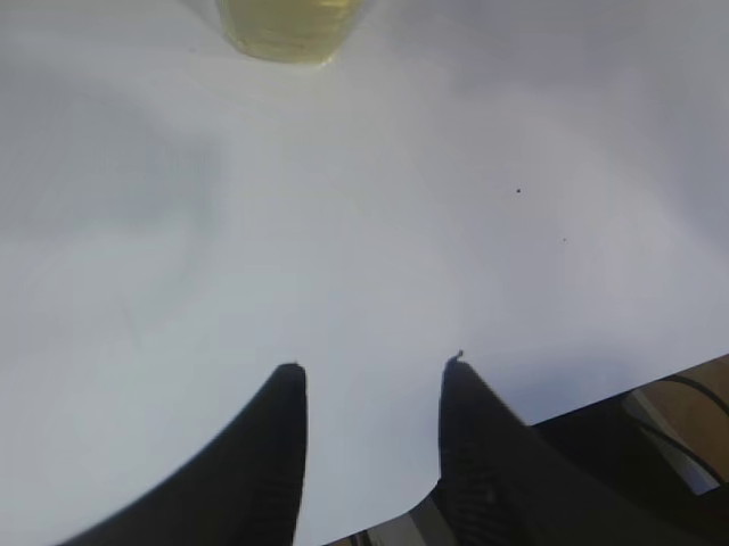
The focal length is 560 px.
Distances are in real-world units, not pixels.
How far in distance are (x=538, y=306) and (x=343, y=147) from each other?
147 mm

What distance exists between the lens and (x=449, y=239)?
0.32 metres

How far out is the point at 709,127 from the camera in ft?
1.10

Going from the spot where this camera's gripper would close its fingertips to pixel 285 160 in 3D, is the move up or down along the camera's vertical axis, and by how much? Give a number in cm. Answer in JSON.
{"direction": "up", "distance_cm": 8.2}

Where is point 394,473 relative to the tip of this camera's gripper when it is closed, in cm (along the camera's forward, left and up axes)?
(20.8, -1.5, -9.6)

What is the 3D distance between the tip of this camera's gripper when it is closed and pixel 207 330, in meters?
0.20

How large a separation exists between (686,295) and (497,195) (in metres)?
0.14

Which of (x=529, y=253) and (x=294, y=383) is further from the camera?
(x=529, y=253)

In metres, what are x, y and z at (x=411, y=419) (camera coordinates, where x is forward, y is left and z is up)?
(0.327, -0.027, -0.096)

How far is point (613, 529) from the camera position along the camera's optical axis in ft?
0.21

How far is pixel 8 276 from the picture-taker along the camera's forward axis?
0.922 feet

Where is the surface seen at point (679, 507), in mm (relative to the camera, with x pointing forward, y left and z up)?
(516, -287, -232)

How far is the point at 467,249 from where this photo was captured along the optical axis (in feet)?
1.05

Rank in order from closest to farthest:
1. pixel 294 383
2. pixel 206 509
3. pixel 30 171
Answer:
pixel 206 509
pixel 294 383
pixel 30 171

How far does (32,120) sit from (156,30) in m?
0.07

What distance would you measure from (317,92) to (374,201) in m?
0.07

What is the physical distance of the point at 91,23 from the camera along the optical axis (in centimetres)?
27.4

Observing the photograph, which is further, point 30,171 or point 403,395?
point 403,395

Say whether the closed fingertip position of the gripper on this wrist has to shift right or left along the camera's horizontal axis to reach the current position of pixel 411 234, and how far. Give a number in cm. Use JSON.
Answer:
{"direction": "right", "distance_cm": 2.4}

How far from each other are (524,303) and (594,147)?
3.88 inches

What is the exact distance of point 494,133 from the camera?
31.5 cm

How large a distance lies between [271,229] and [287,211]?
0.01 meters

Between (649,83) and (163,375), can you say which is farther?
(649,83)

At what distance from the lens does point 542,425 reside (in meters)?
0.34

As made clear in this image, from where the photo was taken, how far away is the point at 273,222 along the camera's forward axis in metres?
0.30

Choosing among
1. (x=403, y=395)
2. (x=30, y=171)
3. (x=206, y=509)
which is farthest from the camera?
(x=403, y=395)

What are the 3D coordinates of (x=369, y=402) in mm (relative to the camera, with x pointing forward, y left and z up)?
(321, -2, -84)
